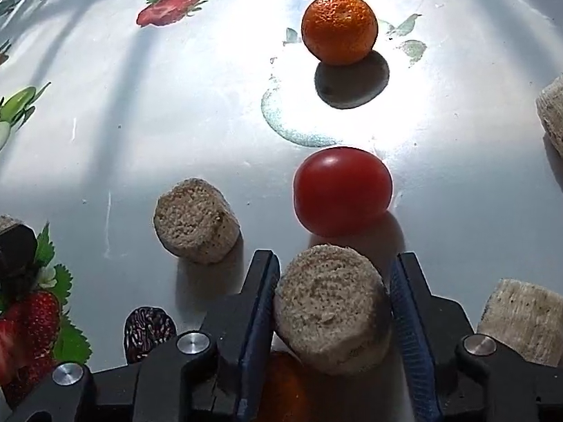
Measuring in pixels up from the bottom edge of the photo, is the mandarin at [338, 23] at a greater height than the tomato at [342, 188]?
yes
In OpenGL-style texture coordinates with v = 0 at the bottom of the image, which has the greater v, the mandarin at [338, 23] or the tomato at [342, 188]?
the mandarin
